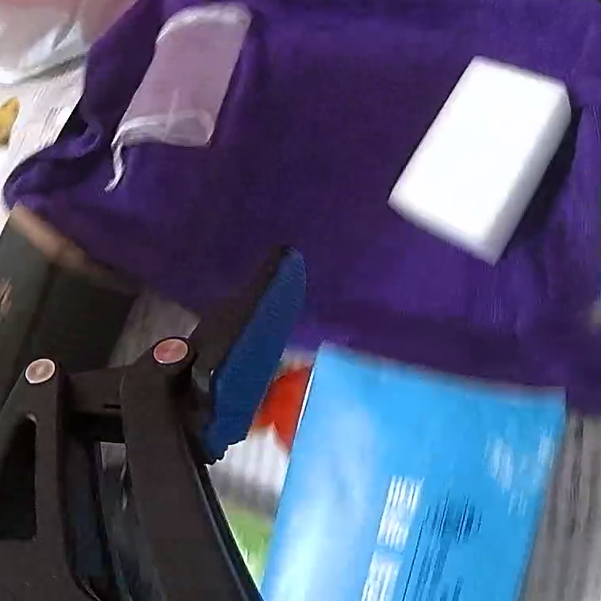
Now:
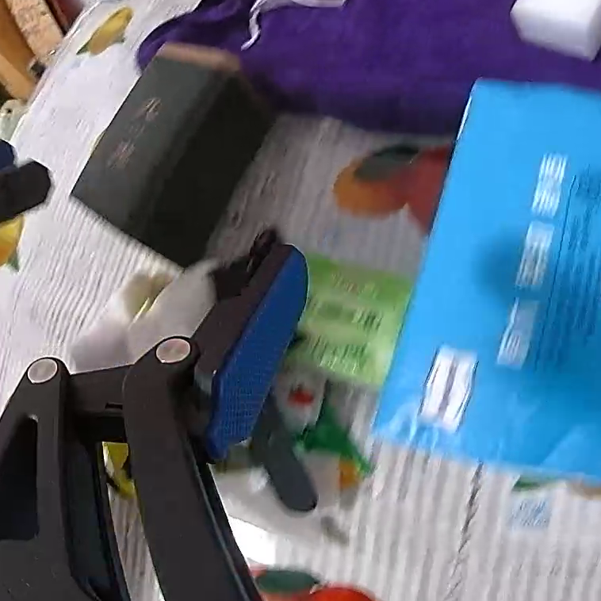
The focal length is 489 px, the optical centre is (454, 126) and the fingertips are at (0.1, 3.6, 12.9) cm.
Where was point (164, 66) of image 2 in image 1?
[13, 239]
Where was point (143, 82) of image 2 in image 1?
[1, 247]
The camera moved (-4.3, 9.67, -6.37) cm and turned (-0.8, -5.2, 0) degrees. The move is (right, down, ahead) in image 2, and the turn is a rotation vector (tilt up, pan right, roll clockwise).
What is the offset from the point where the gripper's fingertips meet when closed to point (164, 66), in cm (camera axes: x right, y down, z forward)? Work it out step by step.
Match in image 1: (13, 239)
Lens distortion: too large to triangulate
Depth by eye ≈ 26.5 cm
Right of the camera ≈ -18.1 cm
Down from the camera ≈ -3.7 cm
From the fingertips = (right, down, depth) − fingertips = (-18.1, -3.7, 26.5) − (0.1, 3.6, 12.9) = (-18.2, -7.3, 13.6) cm
Between the fingers? no
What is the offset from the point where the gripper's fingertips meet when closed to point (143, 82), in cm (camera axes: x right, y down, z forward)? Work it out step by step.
Match in image 1: (1, 247)
Lens distortion: too large to triangulate
Depth by eye ≈ 26.2 cm
Right of the camera ≈ -19.5 cm
Down from the camera ≈ -2.7 cm
From the fingertips = (right, down, depth) − fingertips = (-19.5, -2.7, 26.2) − (0.1, 3.6, 12.9) = (-19.6, -6.3, 13.3) cm
Between the fingers? no
